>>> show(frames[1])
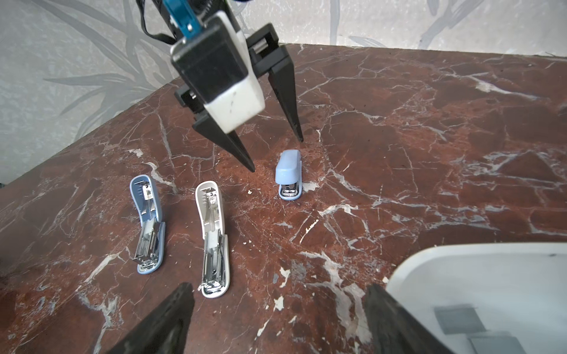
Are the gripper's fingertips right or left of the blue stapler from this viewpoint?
right
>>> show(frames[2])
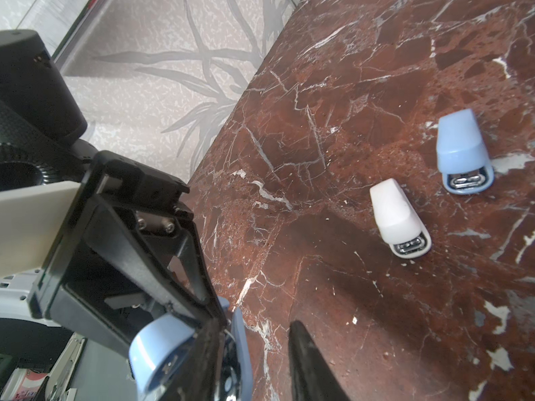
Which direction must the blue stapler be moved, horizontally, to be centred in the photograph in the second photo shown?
left
